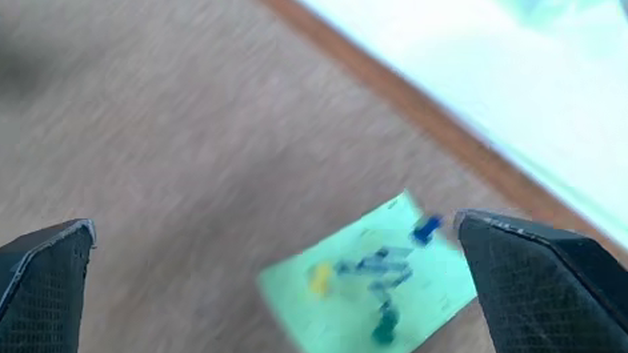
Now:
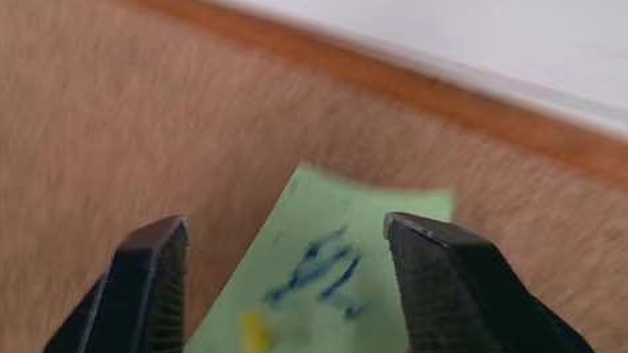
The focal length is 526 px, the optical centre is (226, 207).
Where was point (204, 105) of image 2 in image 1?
[320, 117]
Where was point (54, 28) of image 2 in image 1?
[220, 19]
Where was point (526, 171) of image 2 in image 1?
hidden
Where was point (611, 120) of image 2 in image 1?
[620, 231]
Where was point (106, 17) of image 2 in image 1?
[262, 24]
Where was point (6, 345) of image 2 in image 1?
[145, 234]
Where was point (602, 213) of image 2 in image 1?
hidden
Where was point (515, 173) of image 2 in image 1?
hidden
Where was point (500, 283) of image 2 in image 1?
on the gripper
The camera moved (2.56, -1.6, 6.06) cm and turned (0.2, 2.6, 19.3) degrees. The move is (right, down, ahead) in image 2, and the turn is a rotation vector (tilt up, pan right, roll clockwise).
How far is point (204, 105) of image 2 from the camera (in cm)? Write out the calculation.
Match in image 1: (320, 117)
Lens distortion: small
With the camera's turn undone = (320, 117) rotated by (-0.2, -2.6, -19.3) degrees = (262, 97)
Parallax in x = 262 - 204 = 58 px
Pixels from centre = 262 - 226 = 36 px
Depth = (focal length × move right - pixels from centre × move ahead) / parallax = (526 × 2.56 - 36 × 6.06) / 58 = (1346.56 - 218.16) / 58 = 1128.4 / 58 = 19.5 cm
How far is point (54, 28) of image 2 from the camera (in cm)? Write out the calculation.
Match in image 1: (220, 19)
Lens distortion: small
With the camera's turn undone = (220, 19) rotated by (-0.2, -2.6, -19.3) degrees = (135, 37)
Parallax in x = 135 - 54 = 81 px
Pixels from centre = 135 - 226 = -91 px
Depth = (focal length × move right - pixels from centre × move ahead) / parallax = (526 × 2.56 - (-91) × 6.06) / 81 = (1346.56 - (-551.46)) / 81 = 1898.02 / 81 = 23.4 cm
